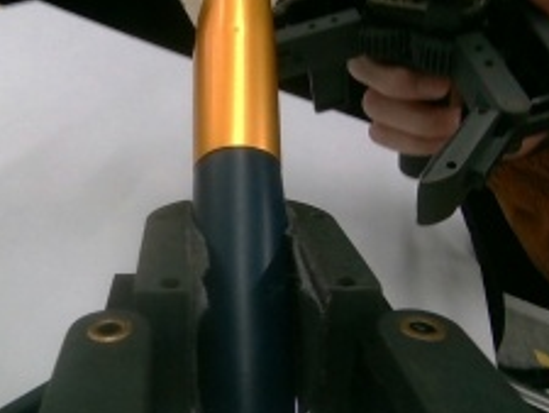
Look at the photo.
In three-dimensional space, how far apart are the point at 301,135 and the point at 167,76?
approx. 14.4 cm
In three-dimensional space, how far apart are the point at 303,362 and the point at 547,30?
approx. 18.7 cm
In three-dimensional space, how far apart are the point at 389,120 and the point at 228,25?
approx. 17.2 cm
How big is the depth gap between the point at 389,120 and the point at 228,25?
approx. 16.0 cm
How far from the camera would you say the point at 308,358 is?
approx. 7.6 cm
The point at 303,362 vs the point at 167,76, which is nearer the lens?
the point at 303,362
